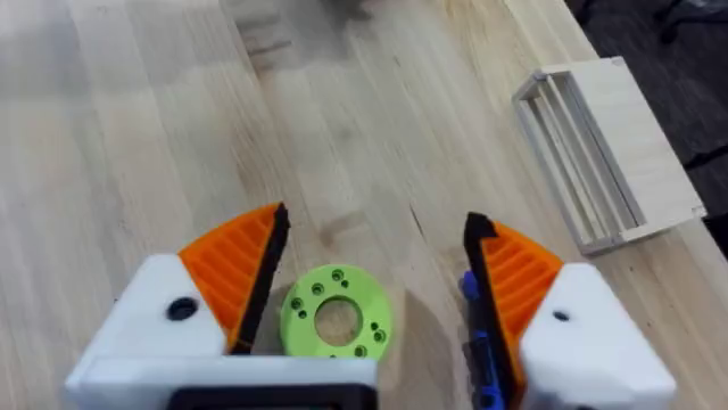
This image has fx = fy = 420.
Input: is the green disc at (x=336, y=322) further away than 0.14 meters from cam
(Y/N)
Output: Y
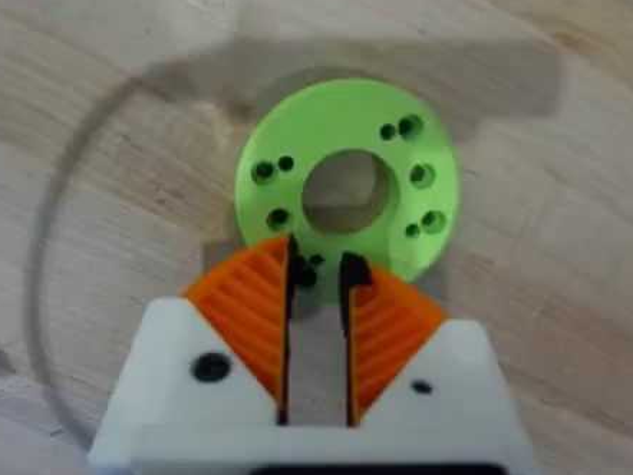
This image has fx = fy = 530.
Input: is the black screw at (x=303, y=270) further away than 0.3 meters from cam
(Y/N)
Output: N
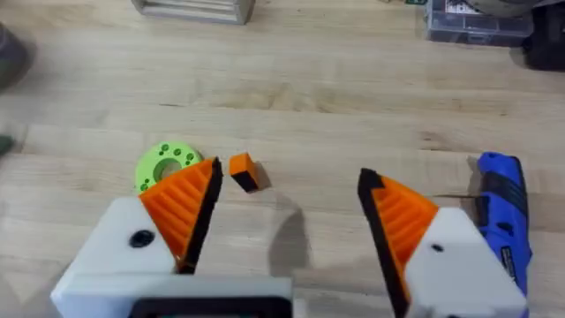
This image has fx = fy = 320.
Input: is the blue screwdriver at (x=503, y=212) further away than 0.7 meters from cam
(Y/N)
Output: N
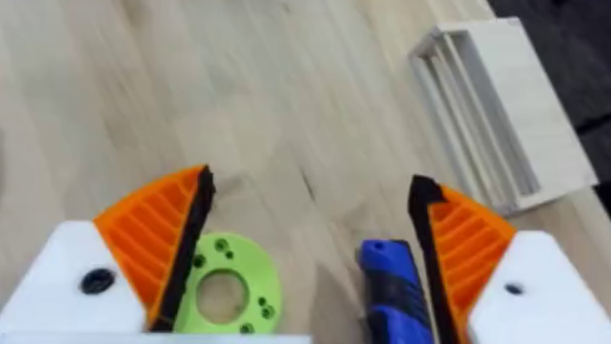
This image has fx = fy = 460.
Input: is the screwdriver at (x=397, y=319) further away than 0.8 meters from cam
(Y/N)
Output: N
